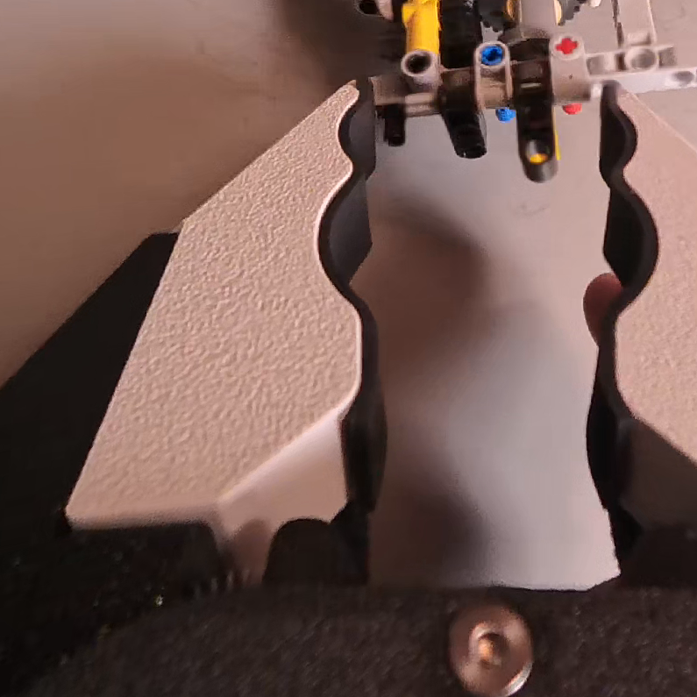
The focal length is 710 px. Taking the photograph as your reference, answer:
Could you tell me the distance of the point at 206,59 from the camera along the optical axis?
18.3 centimetres

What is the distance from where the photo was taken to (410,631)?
5.8 centimetres

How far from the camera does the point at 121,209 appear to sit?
174 mm

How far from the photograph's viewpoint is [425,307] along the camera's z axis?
168mm

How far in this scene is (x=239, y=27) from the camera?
0.608 ft
